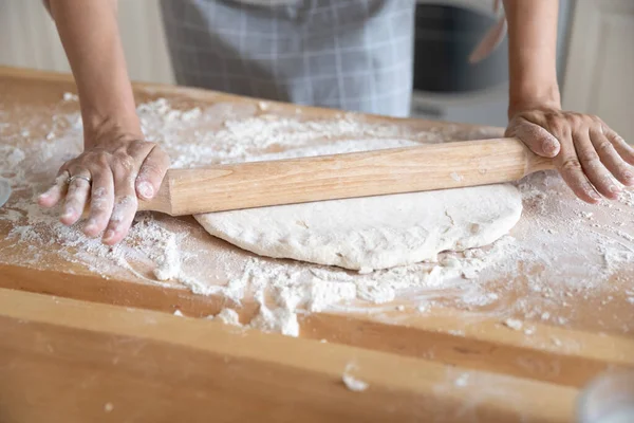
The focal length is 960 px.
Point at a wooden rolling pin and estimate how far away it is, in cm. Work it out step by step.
Location: (346, 177)
Opposite edges: (140, 202), (548, 161)
Span in pixels = sqrt((548 - 140)^2 + (202 - 161)^2) = 410 px
Real span ≈ 40.1 cm
Distance = focal length * real span / span in pixels = 960 * 40.1 / 410 = 93.9 cm
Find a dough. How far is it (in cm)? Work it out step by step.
Location: (372, 226)
Opposite edges: (210, 233), (518, 217)
Span in pixels = sqrt((518 - 210)^2 + (233 - 217)^2) = 308 px
Real span ≈ 29.3 cm
Distance = focal length * real span / span in pixels = 960 * 29.3 / 308 = 91.3 cm
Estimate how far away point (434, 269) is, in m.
0.876
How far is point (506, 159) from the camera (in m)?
0.965
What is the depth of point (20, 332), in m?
0.810
